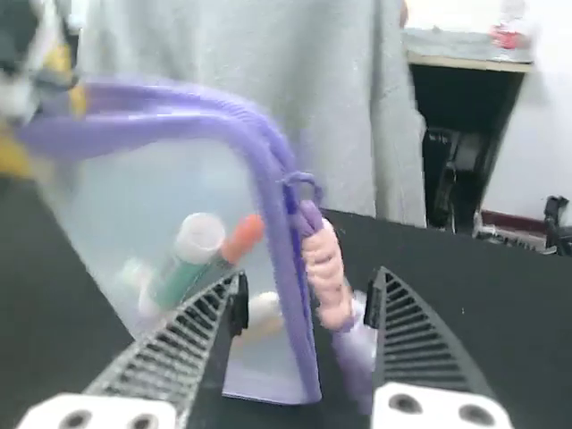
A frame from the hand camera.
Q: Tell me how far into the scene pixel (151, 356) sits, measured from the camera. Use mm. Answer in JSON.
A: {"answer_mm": 93}
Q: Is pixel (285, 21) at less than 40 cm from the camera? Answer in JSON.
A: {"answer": false}
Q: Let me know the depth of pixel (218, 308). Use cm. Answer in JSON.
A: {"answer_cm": 11.3}
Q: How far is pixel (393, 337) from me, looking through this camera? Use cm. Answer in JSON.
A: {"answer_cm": 9.6}
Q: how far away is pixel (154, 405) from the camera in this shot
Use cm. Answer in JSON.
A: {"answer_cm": 7.5}
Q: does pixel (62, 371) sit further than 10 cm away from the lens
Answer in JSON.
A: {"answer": true}
